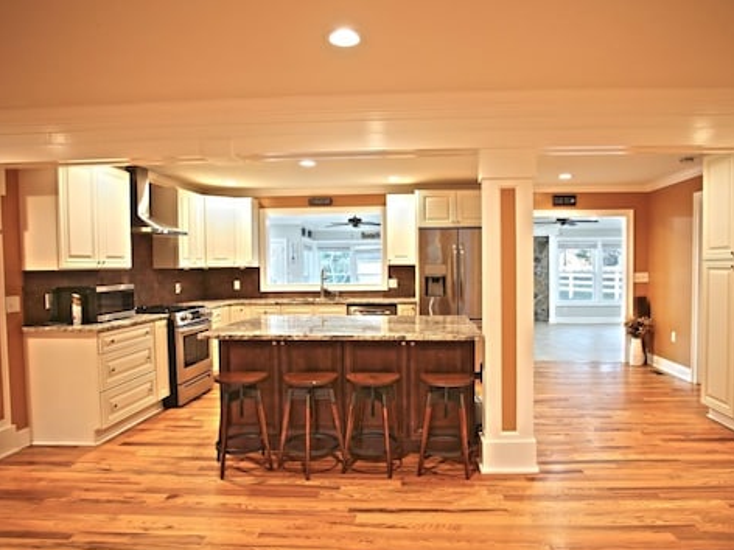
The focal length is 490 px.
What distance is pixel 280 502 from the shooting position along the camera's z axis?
280 centimetres

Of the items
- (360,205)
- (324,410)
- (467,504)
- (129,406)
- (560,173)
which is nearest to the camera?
(467,504)

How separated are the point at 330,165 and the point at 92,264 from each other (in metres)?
2.33

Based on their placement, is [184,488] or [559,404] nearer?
[184,488]

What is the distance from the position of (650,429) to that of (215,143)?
3.91 meters

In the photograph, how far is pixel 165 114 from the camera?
330cm

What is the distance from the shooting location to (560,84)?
9.46ft

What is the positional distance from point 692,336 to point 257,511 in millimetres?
4973

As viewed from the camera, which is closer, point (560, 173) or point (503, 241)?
point (503, 241)

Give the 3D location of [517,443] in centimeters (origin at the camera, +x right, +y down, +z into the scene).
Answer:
(97, 109, 309)

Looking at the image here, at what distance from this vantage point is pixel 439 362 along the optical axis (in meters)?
3.37

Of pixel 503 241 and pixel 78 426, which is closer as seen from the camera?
pixel 503 241

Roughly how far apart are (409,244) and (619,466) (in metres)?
3.62

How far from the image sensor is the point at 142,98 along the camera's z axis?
3.20 metres

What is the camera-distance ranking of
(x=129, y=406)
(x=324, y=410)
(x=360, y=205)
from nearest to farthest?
1. (x=324, y=410)
2. (x=129, y=406)
3. (x=360, y=205)

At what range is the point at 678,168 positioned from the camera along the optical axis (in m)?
5.25

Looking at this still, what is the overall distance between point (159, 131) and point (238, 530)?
2.49m

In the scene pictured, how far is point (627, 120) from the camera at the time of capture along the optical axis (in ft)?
9.74

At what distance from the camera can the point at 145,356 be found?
4435mm

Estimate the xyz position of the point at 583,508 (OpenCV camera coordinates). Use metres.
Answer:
(1.19, 1.28, 2.60)

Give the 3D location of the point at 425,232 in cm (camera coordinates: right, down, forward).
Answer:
(72, -52, 590)

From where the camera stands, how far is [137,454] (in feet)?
11.9

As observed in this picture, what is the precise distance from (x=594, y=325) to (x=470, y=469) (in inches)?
358
